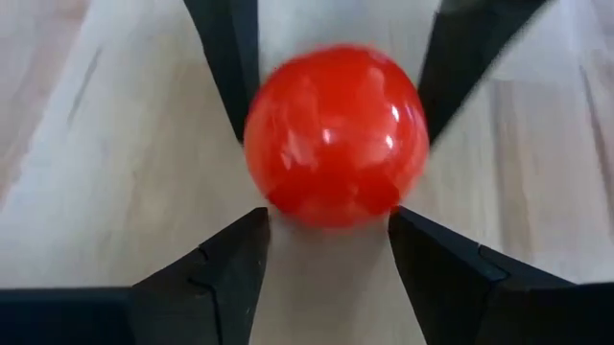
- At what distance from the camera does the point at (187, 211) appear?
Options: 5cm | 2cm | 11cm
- 11cm
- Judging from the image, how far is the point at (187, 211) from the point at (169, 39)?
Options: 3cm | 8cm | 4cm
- 8cm
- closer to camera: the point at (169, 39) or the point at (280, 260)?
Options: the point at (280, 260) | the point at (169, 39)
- the point at (280, 260)
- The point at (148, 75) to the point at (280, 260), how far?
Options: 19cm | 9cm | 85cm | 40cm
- 9cm
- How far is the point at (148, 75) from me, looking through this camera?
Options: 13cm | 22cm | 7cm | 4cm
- 13cm
